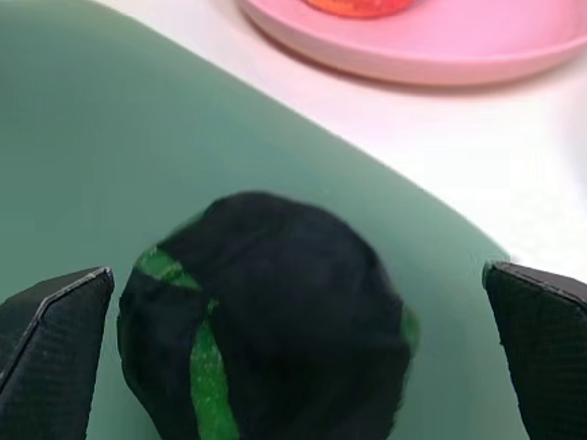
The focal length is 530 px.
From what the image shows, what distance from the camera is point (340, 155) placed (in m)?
0.208

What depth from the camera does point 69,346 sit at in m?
0.075

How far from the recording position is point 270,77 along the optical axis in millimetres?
243

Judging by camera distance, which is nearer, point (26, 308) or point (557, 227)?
point (26, 308)

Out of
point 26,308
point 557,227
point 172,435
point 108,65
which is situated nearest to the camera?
point 26,308

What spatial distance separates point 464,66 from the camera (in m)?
0.231

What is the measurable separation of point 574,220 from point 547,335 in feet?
0.421

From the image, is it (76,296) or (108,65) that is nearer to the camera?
(76,296)

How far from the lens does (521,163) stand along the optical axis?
21.4 cm

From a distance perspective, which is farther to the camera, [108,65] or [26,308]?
[108,65]

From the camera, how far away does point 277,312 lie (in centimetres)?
8.8

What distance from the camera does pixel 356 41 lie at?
0.847ft

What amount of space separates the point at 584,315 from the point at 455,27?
0.731 ft

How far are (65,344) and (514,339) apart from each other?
0.073 m

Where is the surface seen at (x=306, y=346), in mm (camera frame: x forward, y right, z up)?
(87, 2, -21)

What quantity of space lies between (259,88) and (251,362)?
172 millimetres

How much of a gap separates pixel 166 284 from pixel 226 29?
0.668 ft

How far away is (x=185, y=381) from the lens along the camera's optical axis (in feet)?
0.284

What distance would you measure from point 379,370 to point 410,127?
15.0cm

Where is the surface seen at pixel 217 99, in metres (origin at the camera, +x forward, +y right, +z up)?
(0.227, -0.032, 0.051)

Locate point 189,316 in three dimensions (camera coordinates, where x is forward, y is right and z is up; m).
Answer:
(0.089, -0.018, -0.017)

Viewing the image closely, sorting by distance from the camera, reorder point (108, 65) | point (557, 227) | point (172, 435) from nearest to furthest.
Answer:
point (172, 435) → point (557, 227) → point (108, 65)

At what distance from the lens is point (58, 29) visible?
10.01 inches
